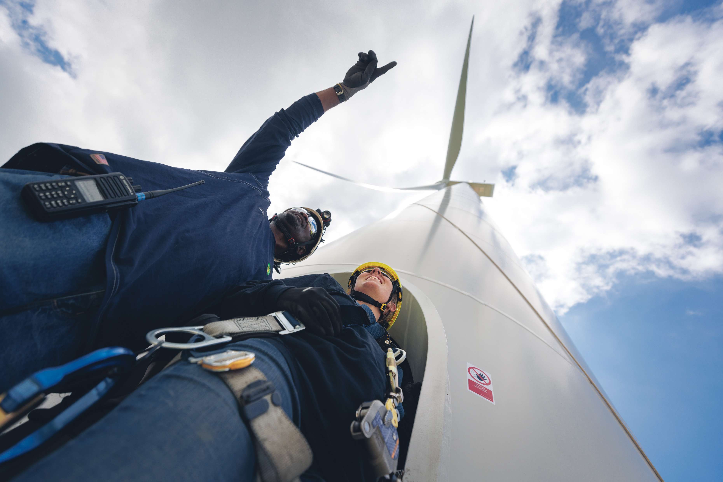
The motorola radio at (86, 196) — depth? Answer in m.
0.494

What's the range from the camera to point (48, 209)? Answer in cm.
45.8

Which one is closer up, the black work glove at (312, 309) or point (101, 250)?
point (101, 250)

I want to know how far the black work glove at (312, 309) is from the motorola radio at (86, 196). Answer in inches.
15.7

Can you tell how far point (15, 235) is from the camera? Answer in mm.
444

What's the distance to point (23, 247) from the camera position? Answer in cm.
44.7

